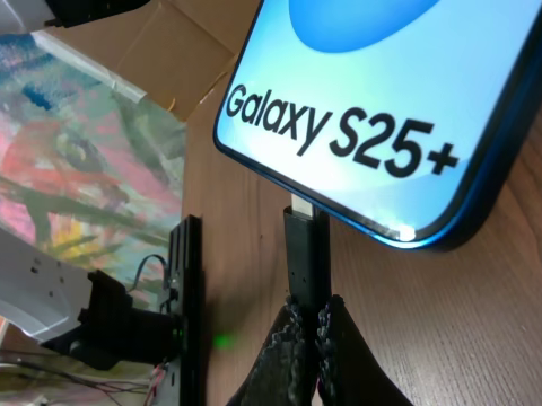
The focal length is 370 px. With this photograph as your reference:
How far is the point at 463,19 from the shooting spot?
0.052 m

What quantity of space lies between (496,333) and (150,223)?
1.124 metres

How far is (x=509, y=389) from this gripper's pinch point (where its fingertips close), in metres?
0.208

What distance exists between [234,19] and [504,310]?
0.740 metres

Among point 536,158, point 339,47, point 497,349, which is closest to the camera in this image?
point 339,47

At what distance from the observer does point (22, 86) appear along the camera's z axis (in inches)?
33.93

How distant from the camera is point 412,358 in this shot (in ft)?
0.897

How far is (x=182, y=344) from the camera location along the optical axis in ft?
1.557

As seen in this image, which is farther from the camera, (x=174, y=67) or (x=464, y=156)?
(x=174, y=67)

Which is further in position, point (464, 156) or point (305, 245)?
point (305, 245)

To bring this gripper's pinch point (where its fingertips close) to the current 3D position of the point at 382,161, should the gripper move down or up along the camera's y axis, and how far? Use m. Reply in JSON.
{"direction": "up", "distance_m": 0.041}

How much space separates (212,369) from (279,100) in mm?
438

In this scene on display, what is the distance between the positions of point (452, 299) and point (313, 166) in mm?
253

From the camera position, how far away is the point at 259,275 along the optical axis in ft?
1.501

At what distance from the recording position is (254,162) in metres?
0.084

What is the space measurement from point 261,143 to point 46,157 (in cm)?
109.6

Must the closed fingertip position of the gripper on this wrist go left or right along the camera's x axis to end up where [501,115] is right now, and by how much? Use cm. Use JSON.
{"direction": "right", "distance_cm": 2.2}

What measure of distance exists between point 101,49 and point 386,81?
878 mm

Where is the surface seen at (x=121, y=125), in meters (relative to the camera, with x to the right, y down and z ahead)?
(-0.372, -0.194, 0.952)

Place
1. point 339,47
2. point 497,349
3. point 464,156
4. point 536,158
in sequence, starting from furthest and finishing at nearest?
point 536,158
point 497,349
point 339,47
point 464,156

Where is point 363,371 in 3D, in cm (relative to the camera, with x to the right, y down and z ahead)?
(1.7, 3.1, 6.5)

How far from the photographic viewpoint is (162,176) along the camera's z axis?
1.080 m

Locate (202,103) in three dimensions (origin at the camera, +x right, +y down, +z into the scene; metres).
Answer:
(-0.158, -0.236, 0.879)

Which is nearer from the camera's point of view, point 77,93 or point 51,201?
point 77,93

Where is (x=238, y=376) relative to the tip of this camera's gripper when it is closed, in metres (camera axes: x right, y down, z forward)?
(-0.043, 0.159, 0.318)

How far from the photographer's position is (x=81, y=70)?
0.841 metres

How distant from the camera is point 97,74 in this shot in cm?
84.0
